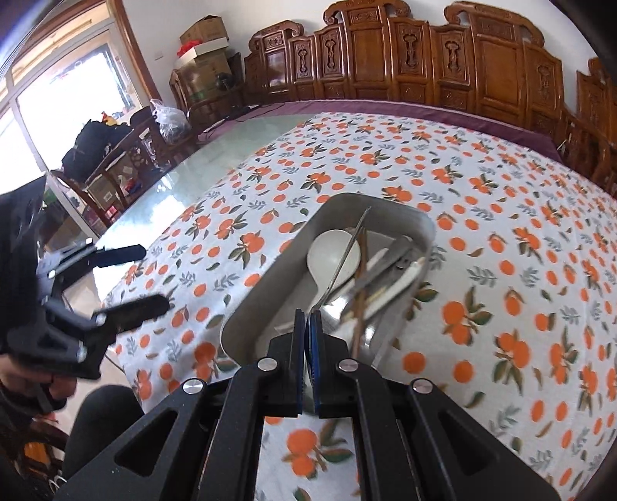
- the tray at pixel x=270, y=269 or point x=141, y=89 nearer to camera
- the tray at pixel x=270, y=269
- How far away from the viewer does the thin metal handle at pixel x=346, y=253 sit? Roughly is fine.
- 243 millimetres
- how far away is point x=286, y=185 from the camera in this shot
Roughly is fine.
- 405 millimetres
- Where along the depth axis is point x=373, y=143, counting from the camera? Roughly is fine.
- 443 millimetres
